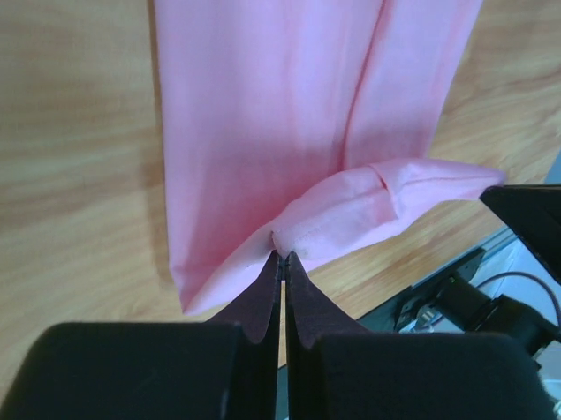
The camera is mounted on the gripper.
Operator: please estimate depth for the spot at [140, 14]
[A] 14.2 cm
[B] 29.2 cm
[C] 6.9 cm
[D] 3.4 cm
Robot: [A]
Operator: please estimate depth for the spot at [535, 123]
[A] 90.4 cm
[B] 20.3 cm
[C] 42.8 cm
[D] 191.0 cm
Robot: [C]
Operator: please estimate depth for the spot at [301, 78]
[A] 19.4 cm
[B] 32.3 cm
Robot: [A]
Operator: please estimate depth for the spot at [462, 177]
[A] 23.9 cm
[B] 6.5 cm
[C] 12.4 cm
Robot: [A]
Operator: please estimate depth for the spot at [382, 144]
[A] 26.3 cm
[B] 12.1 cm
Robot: [A]
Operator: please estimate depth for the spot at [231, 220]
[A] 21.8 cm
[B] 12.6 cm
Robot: [A]
